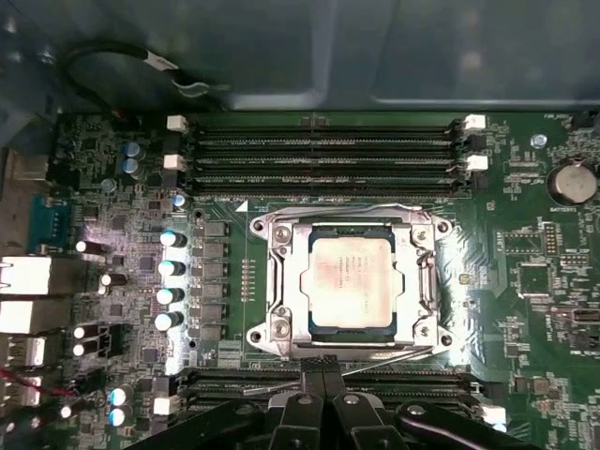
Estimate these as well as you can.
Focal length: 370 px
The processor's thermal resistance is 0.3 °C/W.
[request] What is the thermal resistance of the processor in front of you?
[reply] 0.3 °C/W
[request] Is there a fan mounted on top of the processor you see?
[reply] No, there isn't.
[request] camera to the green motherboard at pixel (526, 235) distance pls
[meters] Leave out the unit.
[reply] 0.188
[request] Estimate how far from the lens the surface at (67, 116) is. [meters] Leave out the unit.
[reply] 0.205
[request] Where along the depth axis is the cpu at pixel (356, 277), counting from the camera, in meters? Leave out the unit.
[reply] 0.180
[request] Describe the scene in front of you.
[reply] I am looking down at a green computer motherboard inside a metal case. A processor sits in a metal frame near the middle, with rows of long dark memory slots on either side of it. My black gripper is visible at the bottom edge.
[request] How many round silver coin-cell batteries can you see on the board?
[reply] One
